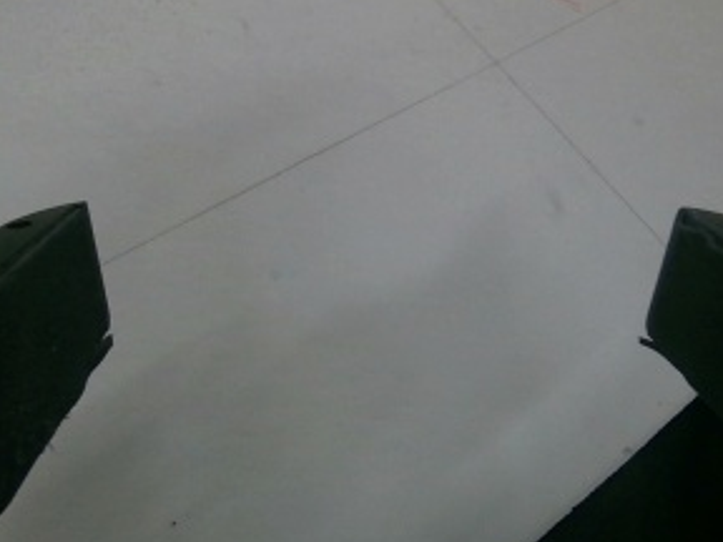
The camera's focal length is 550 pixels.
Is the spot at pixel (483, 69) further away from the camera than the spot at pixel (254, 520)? Yes
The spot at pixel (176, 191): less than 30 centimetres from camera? Yes
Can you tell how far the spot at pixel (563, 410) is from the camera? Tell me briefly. 12.9 centimetres from the camera.
